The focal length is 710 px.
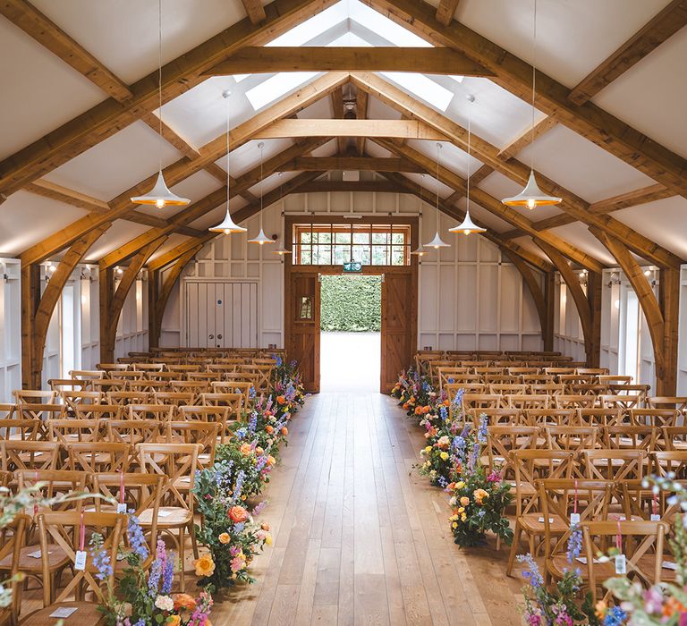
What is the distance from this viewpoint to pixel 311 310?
1596 cm

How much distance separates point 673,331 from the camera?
9695mm

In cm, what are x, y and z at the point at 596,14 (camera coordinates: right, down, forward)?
(187, -221, 525)

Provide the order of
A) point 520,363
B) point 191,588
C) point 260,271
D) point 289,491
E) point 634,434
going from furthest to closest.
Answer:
point 260,271 > point 520,363 > point 289,491 > point 634,434 > point 191,588

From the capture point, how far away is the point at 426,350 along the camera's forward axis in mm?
15812

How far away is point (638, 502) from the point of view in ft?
15.7

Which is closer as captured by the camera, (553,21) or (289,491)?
(553,21)

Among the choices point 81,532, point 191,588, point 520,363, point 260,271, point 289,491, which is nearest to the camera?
point 81,532

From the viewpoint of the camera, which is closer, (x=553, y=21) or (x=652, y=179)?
(x=553, y=21)

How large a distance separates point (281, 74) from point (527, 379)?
18.3 feet

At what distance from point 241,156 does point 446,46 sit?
5.37 metres

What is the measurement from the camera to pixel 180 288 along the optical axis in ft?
53.4

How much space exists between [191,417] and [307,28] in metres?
4.74

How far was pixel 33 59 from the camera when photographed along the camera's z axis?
18.0 ft

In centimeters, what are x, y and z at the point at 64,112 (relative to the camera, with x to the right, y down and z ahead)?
(-263, -190, 670)

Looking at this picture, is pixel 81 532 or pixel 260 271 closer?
pixel 81 532

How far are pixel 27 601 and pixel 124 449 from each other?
1193mm

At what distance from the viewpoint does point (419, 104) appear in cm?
980

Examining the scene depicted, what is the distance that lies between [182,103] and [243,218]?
764 centimetres

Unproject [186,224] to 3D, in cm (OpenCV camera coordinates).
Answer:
(-302, -170, 1365)

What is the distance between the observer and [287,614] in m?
4.90

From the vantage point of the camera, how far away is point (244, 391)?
8852 millimetres

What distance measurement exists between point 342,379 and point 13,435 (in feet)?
33.9
